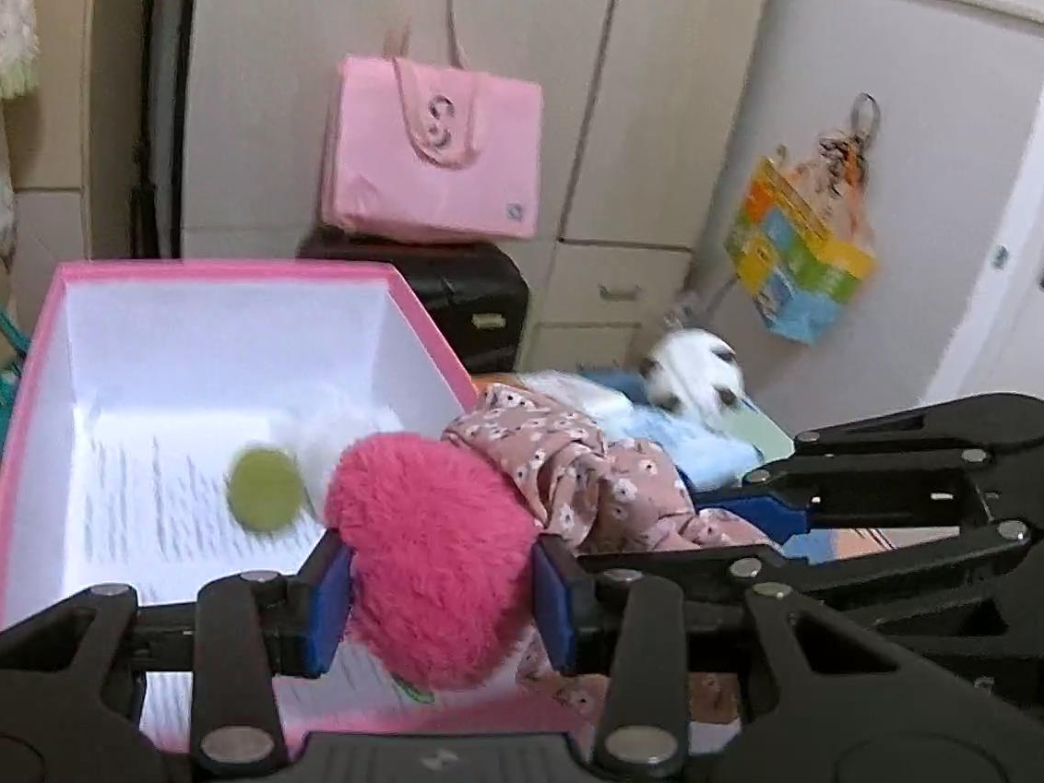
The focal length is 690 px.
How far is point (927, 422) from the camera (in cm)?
17.4
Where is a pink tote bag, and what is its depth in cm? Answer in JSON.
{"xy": [429, 150], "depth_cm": 97.3}
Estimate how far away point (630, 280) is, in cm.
138.1
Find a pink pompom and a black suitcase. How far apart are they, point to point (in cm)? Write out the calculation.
Pink pompom: pixel (439, 533), depth ≈ 13.9 cm
Black suitcase: pixel (470, 288), depth ≈ 100.9 cm
Difference across the image ≈ 18.0 cm
Depth difference = 100.9 - 13.9 = 87.0 cm
Total distance = sqrt(difference across the image^2 + depth difference^2) = sqrt(18.0^2 + 87.0^2) = 88.8 cm
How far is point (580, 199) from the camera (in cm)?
123.3
